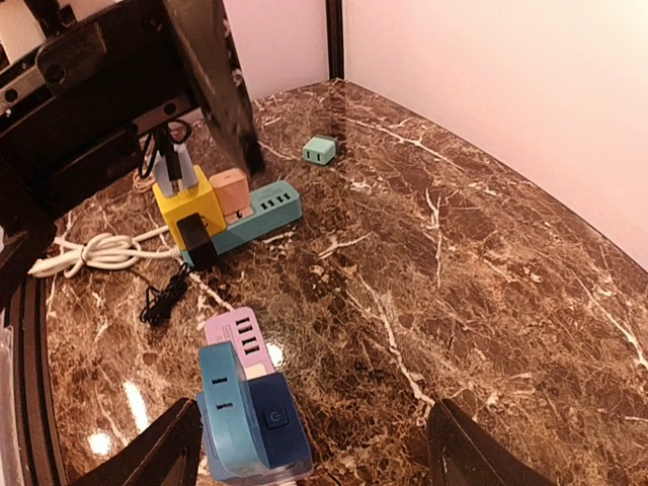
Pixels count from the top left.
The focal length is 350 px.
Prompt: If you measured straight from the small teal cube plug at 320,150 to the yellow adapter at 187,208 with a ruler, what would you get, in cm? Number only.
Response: 24.1

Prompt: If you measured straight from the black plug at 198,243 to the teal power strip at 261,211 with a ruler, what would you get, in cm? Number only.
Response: 10.9

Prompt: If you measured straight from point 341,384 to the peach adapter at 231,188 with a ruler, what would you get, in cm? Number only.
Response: 24.0

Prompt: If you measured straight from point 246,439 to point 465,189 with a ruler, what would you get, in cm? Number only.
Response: 44.6

